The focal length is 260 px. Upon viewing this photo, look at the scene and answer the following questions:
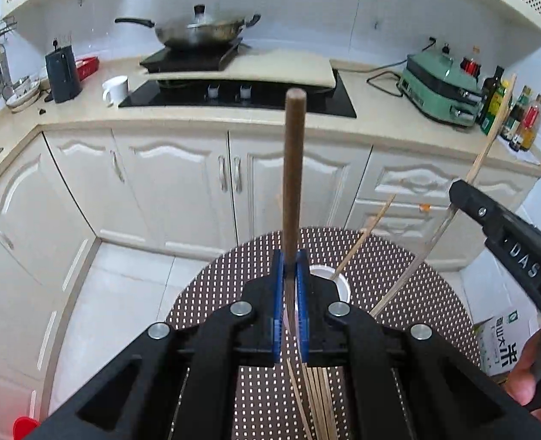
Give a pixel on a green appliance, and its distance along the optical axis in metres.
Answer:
(438, 90), 0.636 metres

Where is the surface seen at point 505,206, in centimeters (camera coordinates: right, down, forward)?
(96.5, -2.6, 77.2)

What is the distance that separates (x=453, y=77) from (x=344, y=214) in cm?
60.0

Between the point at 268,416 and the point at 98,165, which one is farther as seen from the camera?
the point at 98,165

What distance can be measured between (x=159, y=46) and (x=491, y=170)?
146.8 cm

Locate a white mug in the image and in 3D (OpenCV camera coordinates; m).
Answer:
[117, 90], at (-0.503, -0.396, 0.671)

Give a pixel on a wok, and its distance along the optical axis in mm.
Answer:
(202,30), 609 mm

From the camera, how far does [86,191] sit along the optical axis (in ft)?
3.014

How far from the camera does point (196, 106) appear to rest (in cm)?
68.1

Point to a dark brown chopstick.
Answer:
[295, 167]

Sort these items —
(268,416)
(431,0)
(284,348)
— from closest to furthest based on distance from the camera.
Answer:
(268,416)
(284,348)
(431,0)

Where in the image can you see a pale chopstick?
(494, 133)

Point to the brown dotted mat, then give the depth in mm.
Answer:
[417, 291], 430 mm

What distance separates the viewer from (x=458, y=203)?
14.6 cm

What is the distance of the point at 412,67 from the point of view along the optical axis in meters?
0.752

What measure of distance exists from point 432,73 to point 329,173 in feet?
1.590

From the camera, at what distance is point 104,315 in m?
0.999

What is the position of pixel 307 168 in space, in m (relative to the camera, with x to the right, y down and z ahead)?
(0.106, -0.148, 0.743)

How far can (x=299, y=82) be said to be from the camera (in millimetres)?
660

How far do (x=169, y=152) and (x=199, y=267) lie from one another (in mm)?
637

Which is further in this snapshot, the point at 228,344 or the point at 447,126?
the point at 447,126

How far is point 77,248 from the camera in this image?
3.365ft

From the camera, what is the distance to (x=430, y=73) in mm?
642
